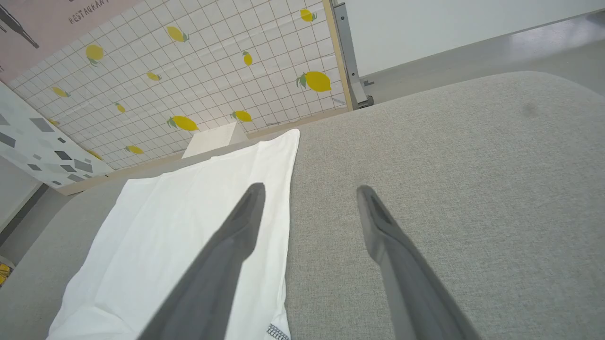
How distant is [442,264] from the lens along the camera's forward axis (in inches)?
7.81

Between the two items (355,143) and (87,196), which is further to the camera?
(87,196)

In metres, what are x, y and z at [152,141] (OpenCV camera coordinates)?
(-0.683, -0.123, 1.040)

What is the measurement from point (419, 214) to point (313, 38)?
25.94 inches

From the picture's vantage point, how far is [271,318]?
0.212 metres

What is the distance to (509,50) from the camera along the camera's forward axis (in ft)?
2.885

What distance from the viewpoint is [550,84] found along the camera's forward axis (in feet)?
1.002

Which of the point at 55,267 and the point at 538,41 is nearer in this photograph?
the point at 55,267

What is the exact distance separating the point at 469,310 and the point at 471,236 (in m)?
0.062

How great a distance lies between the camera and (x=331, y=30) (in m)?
0.694

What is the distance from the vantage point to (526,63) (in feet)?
2.653

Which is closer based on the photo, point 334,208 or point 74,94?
point 334,208

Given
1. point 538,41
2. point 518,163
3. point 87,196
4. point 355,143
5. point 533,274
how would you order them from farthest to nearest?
point 538,41
point 87,196
point 355,143
point 518,163
point 533,274

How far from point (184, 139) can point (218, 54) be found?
0.440m

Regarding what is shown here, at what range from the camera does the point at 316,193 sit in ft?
0.941

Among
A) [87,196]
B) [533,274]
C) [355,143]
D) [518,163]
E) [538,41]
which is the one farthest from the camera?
[538,41]

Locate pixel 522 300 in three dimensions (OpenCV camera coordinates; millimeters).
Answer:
(166, 99, 168)

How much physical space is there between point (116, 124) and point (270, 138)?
3.017 ft

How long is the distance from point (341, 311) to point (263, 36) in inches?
29.72

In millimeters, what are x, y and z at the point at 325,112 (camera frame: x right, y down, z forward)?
(89, -220, 900)

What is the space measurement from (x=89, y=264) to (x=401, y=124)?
20.03 inches

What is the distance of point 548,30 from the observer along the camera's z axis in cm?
85.7

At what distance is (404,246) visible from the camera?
7.4cm
